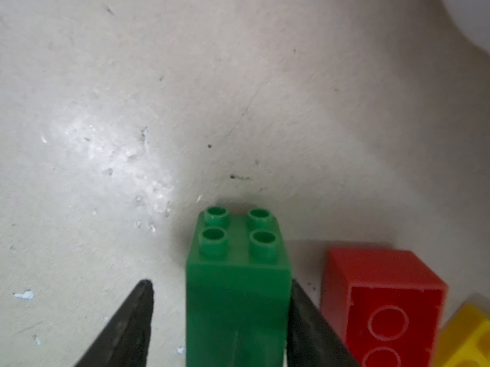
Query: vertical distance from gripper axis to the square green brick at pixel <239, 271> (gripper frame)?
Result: Up 2.2 cm
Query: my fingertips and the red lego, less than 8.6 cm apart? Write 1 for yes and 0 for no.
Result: 1
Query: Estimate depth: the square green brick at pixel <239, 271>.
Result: 7.8 cm
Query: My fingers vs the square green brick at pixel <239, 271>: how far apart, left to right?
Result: Right 0.7 cm
